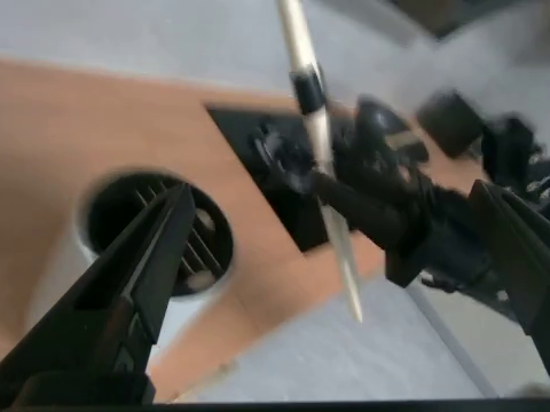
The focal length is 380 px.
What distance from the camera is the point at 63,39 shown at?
0.672 m

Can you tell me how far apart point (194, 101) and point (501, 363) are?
6.890 ft

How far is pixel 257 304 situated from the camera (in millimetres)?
594

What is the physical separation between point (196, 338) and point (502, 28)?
1652mm

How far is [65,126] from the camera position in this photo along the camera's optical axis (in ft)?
1.929

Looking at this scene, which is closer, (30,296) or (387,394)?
(30,296)

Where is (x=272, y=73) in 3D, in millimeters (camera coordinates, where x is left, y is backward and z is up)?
(7, -1032, 368)

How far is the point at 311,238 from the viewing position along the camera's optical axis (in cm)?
79.1

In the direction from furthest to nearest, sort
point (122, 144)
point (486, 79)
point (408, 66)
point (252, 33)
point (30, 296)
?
point (486, 79) → point (408, 66) → point (252, 33) → point (122, 144) → point (30, 296)

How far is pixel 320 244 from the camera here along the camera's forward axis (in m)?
0.794

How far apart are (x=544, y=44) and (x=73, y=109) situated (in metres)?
2.006

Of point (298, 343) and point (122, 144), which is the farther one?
point (298, 343)

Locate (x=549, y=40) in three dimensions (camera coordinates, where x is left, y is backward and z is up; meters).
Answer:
(-1.301, -1.628, 0.788)

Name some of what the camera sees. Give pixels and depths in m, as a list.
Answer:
- holder [112,215]: 0.312 m
- black cooktop [262,172]: 0.832 m

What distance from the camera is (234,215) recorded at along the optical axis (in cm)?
68.2

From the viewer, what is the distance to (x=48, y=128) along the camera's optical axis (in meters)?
0.568

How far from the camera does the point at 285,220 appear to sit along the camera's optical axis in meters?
0.777

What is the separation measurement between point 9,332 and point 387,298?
198.3 cm
